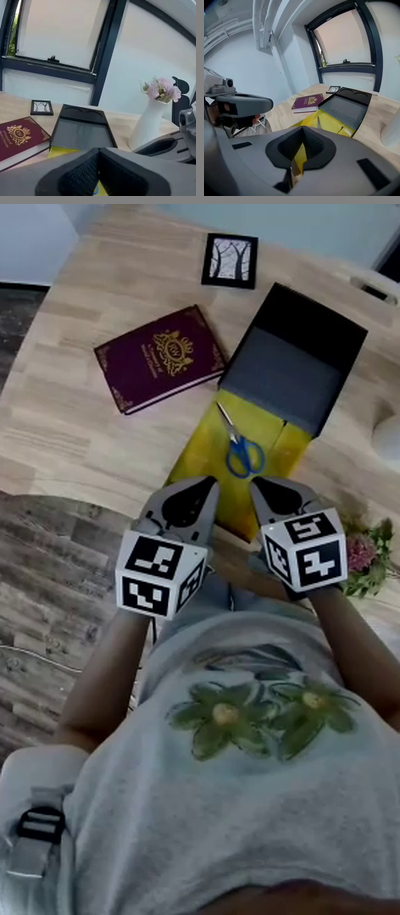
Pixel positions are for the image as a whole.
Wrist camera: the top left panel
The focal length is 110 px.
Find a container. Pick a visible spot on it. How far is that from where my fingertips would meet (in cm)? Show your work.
Where the fingertips would meet: at (103, 145), depth: about 11.0 cm
Container: at (81, 126), depth: about 41.0 cm
Forward = object depth - fingertip depth = 41.0 - 11.0 = 30.0 cm
Right of the fingertips: about -6.3 cm
Down from the fingertips: about 6.8 cm
Distance = sqrt(forward^2 + right^2 + down^2) = sqrt(30.0^2 + (-6.3)^2 + 6.8^2) = 31.4 cm
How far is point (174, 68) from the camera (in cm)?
125.9
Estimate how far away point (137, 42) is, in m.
1.042
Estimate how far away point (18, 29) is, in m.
0.841
